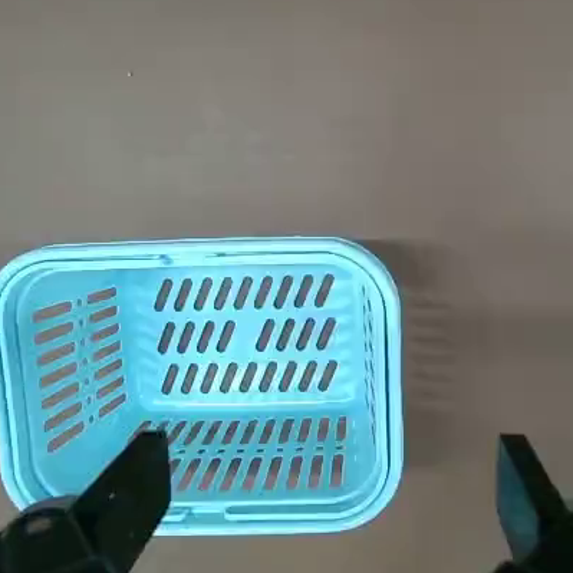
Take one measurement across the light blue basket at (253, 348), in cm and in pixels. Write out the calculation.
Physical size ≈ 23.7 cm
Opposite edges: (190, 239), (194, 532)
Size in the image = √((194 - 190)² + (532 - 239)²) = 293 px
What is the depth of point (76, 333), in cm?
51.9
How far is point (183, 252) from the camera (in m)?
0.42
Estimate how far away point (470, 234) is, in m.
0.59
